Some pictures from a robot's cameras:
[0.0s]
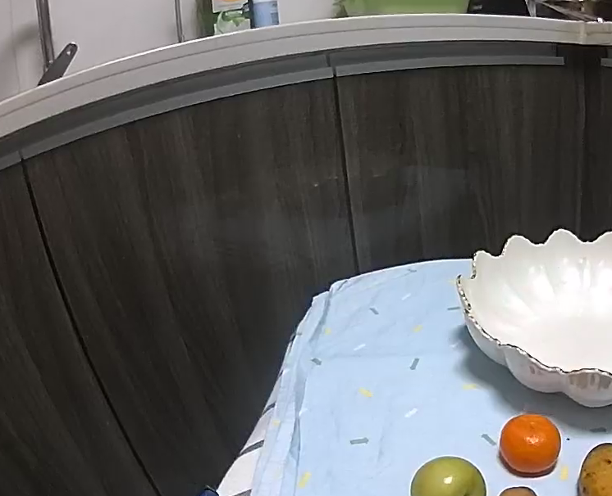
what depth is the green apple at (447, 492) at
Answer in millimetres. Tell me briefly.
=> Maybe 267 millimeters.
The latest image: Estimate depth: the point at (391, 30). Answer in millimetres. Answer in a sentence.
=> I'd estimate 606 millimeters.
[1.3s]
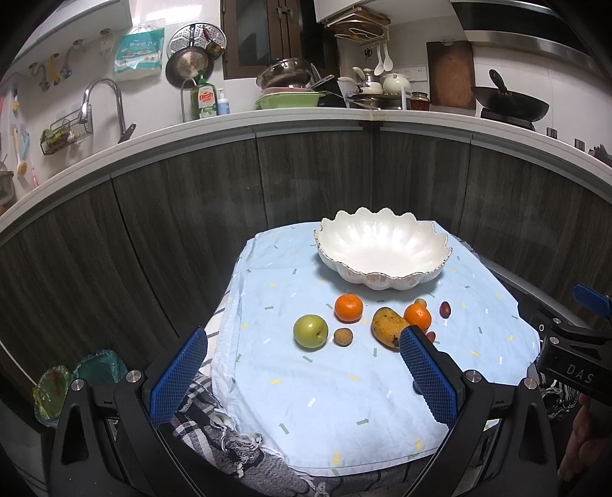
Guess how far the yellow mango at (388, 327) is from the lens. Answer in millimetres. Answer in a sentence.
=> I'd say 299 millimeters.
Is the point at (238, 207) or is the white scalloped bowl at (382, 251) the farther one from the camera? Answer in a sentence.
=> The point at (238, 207) is deeper.
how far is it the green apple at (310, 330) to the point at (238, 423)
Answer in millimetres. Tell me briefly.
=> ~152 millimeters
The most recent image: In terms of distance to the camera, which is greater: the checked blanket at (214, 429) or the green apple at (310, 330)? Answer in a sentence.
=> The more distant is the green apple.
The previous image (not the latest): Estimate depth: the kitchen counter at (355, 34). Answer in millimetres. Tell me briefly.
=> About 595 millimeters.
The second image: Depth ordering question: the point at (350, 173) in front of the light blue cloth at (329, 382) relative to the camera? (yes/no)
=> No.
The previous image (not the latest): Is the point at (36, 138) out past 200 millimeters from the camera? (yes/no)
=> Yes.
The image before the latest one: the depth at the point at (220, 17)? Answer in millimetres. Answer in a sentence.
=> The depth is 957 millimeters.
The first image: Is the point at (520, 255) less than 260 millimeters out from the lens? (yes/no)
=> No.
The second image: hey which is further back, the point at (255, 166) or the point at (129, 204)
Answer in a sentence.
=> The point at (255, 166) is farther.
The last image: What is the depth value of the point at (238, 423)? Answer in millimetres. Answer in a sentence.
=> Its depth is about 195 millimeters.
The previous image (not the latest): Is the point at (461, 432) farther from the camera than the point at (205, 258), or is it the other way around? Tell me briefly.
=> Farther: the point at (205, 258)
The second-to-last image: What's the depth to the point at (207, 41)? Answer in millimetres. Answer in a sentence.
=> That's 546 millimeters.
